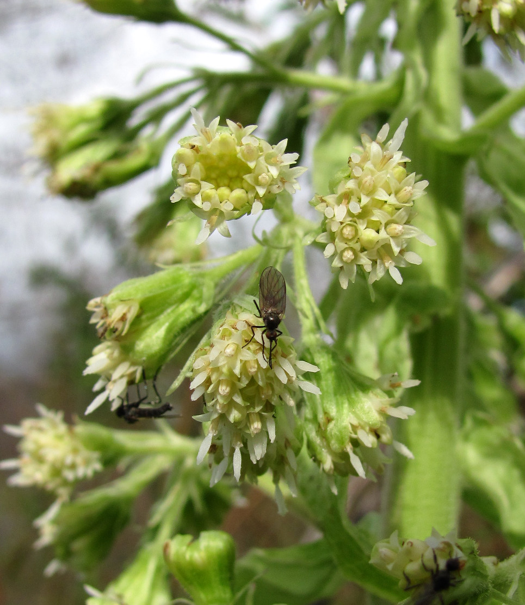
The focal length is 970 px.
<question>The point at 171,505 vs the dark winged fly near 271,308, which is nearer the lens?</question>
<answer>the dark winged fly near 271,308</answer>
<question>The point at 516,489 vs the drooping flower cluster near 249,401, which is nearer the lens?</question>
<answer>the drooping flower cluster near 249,401</answer>
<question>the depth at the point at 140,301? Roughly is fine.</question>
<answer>about 7 cm</answer>
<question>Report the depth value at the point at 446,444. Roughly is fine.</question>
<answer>about 9 cm</answer>
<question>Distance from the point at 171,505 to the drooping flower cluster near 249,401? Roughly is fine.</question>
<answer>about 4 cm</answer>
